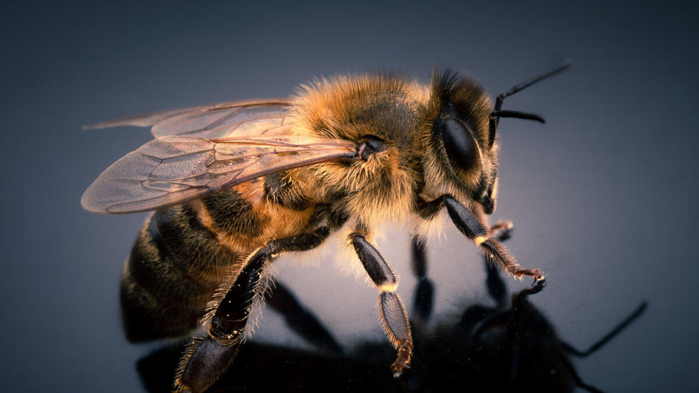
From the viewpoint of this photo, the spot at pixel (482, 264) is 2.4 cm away.
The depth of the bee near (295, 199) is 2.4 cm.
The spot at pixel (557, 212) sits 2.5 cm from the camera.
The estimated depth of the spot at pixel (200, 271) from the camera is 2.4 cm.
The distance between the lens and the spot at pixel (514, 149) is 2.8 cm.
